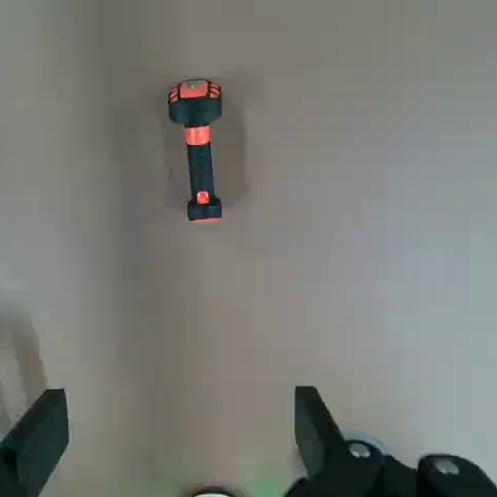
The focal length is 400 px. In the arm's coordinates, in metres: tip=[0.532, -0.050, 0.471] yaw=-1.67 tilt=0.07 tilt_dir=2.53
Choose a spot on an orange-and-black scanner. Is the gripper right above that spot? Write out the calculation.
Orange-and-black scanner: pixel (195, 100)
Where the gripper would land: (211, 233)
Offset right in the image ~ -0.019 m
Offset up in the image ~ 0.176 m
Image right, in the arm's axes = (cos(yaw), sin(yaw)) = (cos(-1.67), sin(-1.67)) = (-0.099, -0.995)
Image up, in the arm's axes = (-sin(yaw), cos(yaw)) = (0.995, -0.099)
Move = offset right * image right + offset up * image up = -0.019 * (-0.099, -0.995) + 0.176 * (0.995, -0.099) = (0.177, 0.001) m
Goal = tip + move = (0.532, -0.050) + (0.177, 0.001) = (0.709, -0.049) m
Length of the move = sqrt(0.177**2 + 0.001**2) = 0.177 m
Lined up (within 0.02 m)? 0.177 >= 0.02, so no
